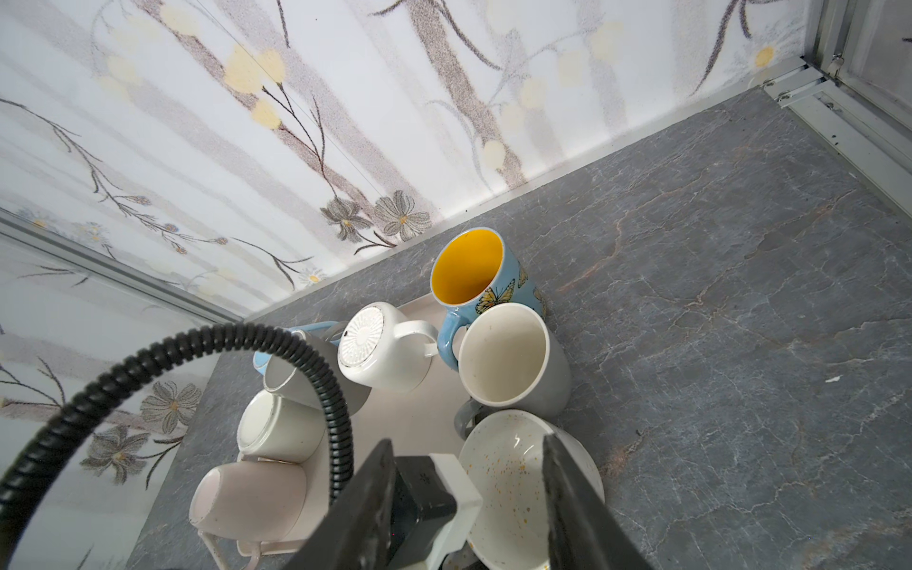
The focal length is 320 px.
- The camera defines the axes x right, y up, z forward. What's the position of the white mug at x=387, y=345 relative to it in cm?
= (-8.8, -7.5, 36.1)
